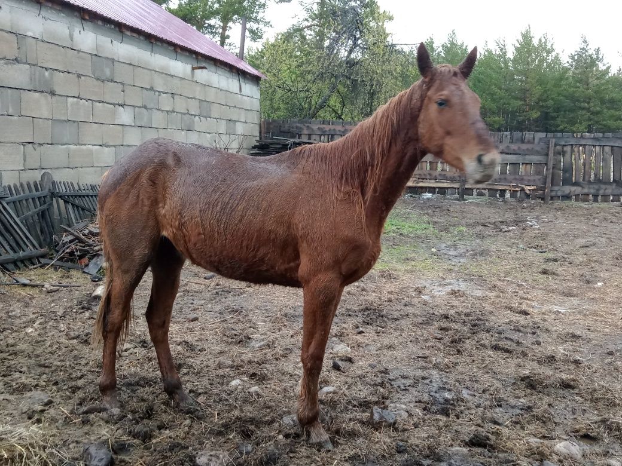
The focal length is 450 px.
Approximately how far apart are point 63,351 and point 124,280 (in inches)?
55.6

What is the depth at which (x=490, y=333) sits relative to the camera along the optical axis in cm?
460

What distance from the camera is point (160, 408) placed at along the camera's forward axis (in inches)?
124

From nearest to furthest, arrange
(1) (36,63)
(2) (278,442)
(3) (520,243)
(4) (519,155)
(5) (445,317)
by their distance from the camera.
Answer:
(2) (278,442) < (5) (445,317) < (1) (36,63) < (3) (520,243) < (4) (519,155)

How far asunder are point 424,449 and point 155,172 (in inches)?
98.0

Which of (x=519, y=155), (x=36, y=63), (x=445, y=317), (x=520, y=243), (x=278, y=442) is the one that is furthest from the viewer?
(x=519, y=155)

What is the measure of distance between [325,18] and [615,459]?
63.7 feet

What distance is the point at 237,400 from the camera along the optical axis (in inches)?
129

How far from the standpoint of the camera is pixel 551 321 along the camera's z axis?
499 cm

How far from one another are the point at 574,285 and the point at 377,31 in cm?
1415

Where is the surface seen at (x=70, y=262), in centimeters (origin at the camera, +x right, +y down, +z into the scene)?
(-366, 45, 688)

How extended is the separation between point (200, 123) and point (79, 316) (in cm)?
785

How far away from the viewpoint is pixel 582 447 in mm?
2791

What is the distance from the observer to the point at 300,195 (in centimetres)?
281

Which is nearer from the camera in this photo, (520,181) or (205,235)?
(205,235)

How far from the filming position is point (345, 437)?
288 centimetres

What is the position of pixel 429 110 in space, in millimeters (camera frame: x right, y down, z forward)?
(661, -685, 2535)

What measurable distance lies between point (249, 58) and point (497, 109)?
15.5 metres

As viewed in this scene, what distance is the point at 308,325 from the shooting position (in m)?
2.76

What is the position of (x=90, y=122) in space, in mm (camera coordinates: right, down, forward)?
(-4053, -2035, 8305)

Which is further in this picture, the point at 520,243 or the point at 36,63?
the point at 520,243

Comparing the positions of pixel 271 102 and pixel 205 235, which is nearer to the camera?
pixel 205 235

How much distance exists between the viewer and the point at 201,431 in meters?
2.88
